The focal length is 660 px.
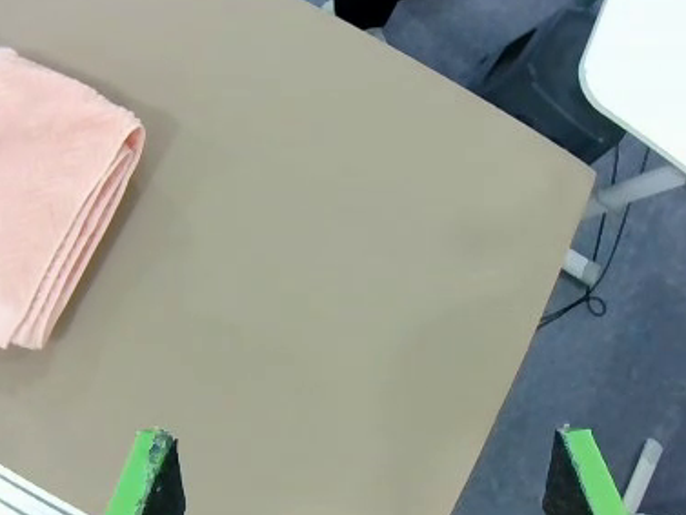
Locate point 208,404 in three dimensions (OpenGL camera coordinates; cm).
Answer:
(-13.6, -14.8, -64.3)

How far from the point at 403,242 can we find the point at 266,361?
19.0 centimetres

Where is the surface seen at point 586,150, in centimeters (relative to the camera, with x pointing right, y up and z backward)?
(53.1, 23.6, -136.0)

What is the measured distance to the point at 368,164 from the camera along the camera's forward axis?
703mm

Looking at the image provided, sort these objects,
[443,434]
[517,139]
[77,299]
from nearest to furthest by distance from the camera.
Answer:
[77,299] → [443,434] → [517,139]

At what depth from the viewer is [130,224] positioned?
650mm

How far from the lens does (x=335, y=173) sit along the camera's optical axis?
695mm

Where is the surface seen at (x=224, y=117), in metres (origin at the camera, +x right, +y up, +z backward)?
(-0.125, 0.149, -0.681)

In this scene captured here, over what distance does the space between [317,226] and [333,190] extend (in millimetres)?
43

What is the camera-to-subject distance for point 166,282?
65.0 centimetres

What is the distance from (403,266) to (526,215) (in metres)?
0.161

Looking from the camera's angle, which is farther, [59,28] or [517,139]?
[517,139]

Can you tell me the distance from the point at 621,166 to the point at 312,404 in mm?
1482

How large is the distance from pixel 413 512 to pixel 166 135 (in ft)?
1.568

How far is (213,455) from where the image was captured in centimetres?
63.7

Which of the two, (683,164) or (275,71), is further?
(683,164)

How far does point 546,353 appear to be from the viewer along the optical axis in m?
1.706

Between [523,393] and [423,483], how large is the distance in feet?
3.581

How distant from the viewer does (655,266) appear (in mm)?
1790

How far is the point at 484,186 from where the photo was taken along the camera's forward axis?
0.725 m

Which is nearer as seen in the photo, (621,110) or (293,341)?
(293,341)

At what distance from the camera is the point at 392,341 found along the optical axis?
0.685m

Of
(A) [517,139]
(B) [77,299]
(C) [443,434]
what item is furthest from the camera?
(A) [517,139]
